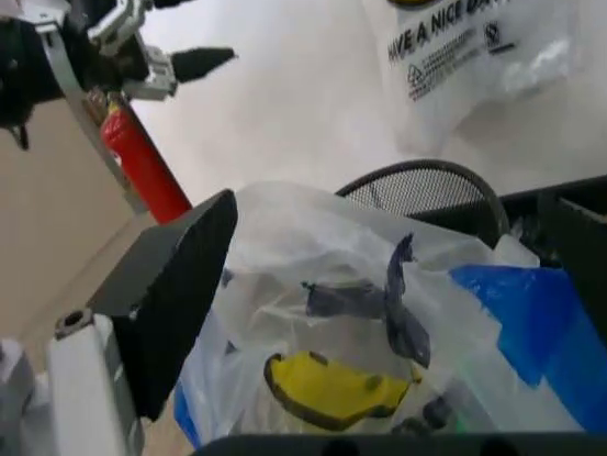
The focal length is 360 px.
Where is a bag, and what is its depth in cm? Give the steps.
Position in the image: (469, 6)
Edges: (377, 40), (573, 40)
Span in pixels = 573 − 377 = 196 px
Physical span ≈ 24.5 cm
Depth = focal length × physical span ÷ span in pixels = 360 × 24.5 ÷ 196 = 45.0 cm
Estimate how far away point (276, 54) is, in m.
0.643
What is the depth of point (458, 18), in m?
0.455
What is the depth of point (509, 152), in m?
0.557
